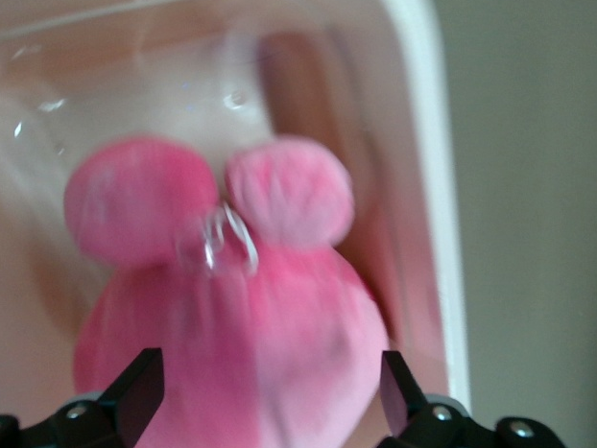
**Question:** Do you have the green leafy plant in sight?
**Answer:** nope

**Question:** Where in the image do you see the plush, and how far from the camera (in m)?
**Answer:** (232,311), 0.183 m

